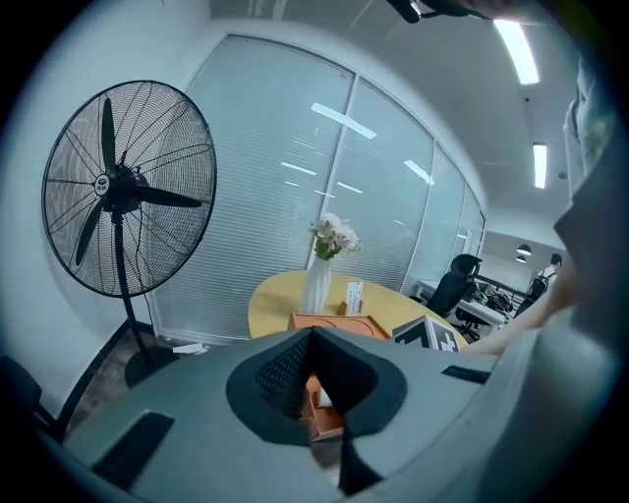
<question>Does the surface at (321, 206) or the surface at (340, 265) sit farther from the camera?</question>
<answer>The surface at (340, 265)</answer>
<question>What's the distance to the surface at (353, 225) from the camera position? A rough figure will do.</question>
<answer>1046mm</answer>
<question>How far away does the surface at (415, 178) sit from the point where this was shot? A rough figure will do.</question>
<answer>1160mm</answer>
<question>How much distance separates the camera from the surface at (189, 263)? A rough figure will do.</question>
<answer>743mm</answer>
